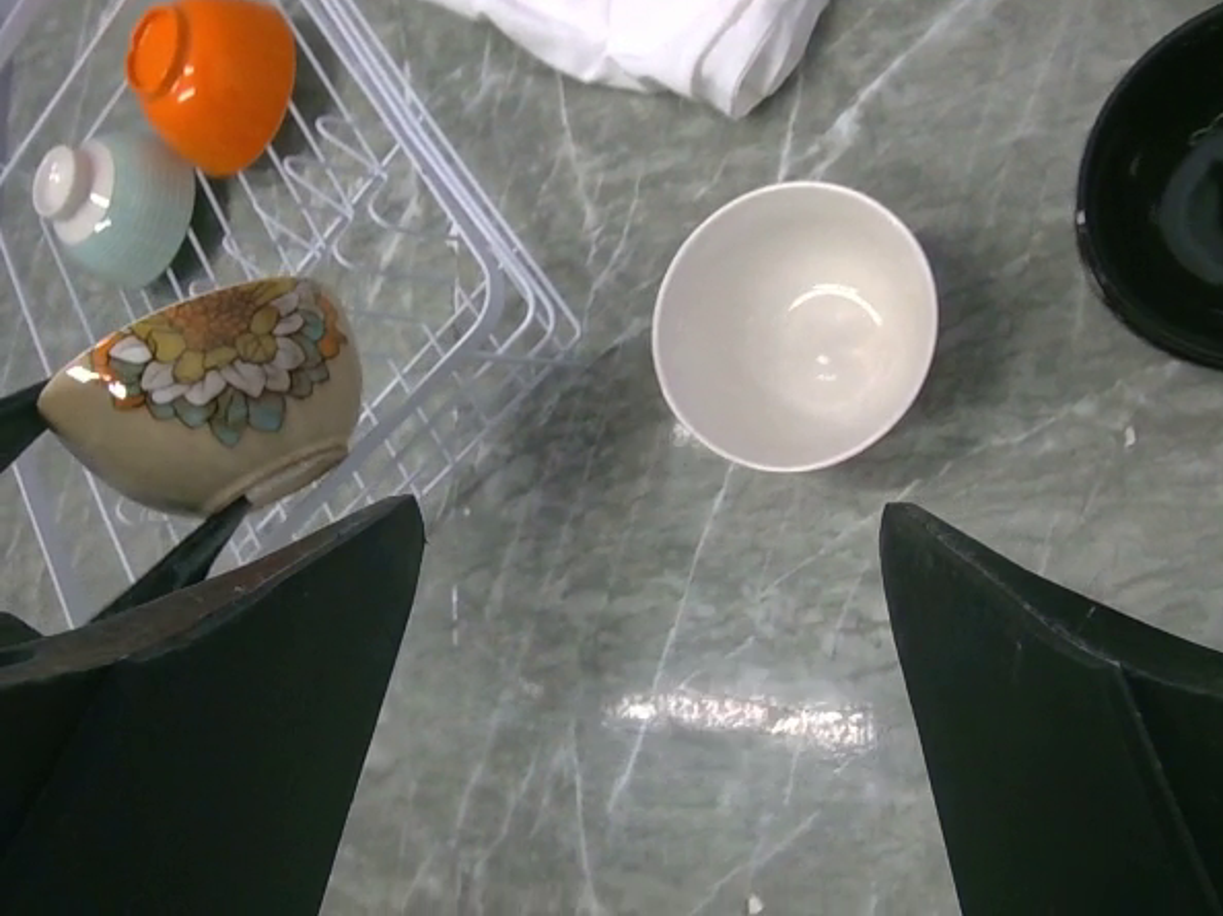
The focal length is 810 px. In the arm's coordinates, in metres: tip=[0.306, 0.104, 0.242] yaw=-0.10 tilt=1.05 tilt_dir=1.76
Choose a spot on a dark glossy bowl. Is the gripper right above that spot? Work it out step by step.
Dark glossy bowl: pixel (1197, 210)
Spot straight below the gripper: (902, 512)
Error right in the picture ≈ 0.112 m
Error up in the picture ≈ 0.105 m
Picture right, in the arm's axes = (cos(yaw), sin(yaw)) = (cos(-0.10), sin(-0.10)) = (0.995, -0.100)
Picture up, in the arm's axes = (-sin(yaw), cos(yaw)) = (0.100, 0.995)
Move = error right × picture right + error up × picture up = 0.112 × (0.995, -0.100) + 0.105 × (0.100, 0.995) = (0.122, 0.093) m
Target = tip + move = (0.306, 0.104) + (0.122, 0.093) = (0.428, 0.197) m
Distance to move = √(0.122² + 0.093²) = 0.153 m
Lined up (within 0.02 m)? 0.153 ≥ 0.02, so no
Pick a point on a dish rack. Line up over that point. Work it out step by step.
Dish rack: pixel (359, 200)
Spot straight below the gripper: (902, 512)
Error right in the picture ≈ -0.329 m
Error up in the picture ≈ 0.195 m
Picture right, in the arm's axes = (cos(yaw), sin(yaw)) = (cos(-0.10), sin(-0.10)) = (0.995, -0.100)
Picture up, in the arm's axes = (-sin(yaw), cos(yaw)) = (0.100, 0.995)
Move = error right × picture right + error up × picture up = -0.329 × (0.995, -0.100) + 0.195 × (0.100, 0.995) = (-0.308, 0.227) m
Target = tip + move = (0.306, 0.104) + (-0.308, 0.227) = (-0.002, 0.331) m
Distance to move = √((-0.308)² + 0.227²) = 0.383 m
Lined up to begin with (within 0.02 m)? 0.383 ≥ 0.02, so no
